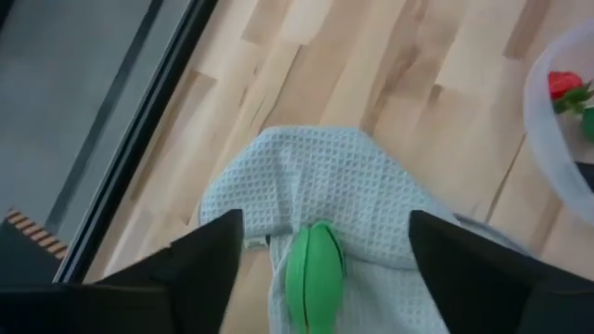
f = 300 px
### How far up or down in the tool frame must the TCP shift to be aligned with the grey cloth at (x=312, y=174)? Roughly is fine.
down 0.05 metres

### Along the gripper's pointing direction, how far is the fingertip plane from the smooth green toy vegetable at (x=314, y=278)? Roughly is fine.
0.10 metres

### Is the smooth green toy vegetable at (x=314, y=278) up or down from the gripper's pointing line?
down

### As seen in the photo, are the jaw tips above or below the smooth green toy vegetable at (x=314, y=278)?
above

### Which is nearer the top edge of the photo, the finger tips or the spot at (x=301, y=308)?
the finger tips

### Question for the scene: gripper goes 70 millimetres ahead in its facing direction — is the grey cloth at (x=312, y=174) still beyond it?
yep

